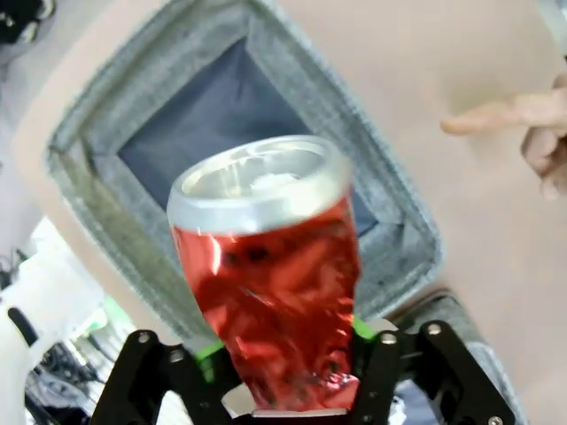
* **camera depth of the crushed red can at (270,275):** 8 centimeters.
* **more remote of the spot at (351,382) and the spot at (314,235):** The spot at (351,382).
* **camera range to the spot at (356,339):** 11 centimeters.
* **estimated depth of the spot at (299,113):** 27 centimeters.
* **lens-to-spot at (111,197) distance:** 29 centimeters.
* **the spot at (344,284) distance to camera:** 9 centimeters.
